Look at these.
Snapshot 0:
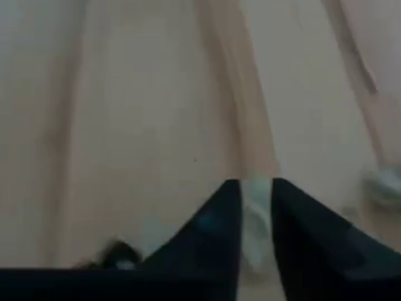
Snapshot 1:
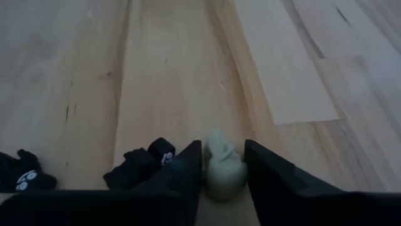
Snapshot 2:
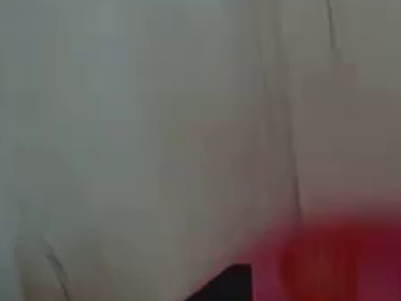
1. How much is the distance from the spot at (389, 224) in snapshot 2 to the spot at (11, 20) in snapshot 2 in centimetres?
Roughly 12.6 centimeters
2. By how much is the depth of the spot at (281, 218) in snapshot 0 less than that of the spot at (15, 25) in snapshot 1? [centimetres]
7.6 centimeters
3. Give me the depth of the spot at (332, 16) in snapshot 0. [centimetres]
Roughly 19.7 centimeters
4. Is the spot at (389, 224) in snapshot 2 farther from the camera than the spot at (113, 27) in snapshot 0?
No
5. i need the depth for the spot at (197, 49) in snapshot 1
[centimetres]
Roughly 15.4 centimeters
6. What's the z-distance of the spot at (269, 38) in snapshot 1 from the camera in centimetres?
Roughly 16.2 centimeters
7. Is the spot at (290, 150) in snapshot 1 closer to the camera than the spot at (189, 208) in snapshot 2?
Yes
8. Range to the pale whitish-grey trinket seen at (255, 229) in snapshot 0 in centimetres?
Roughly 14.4 centimeters
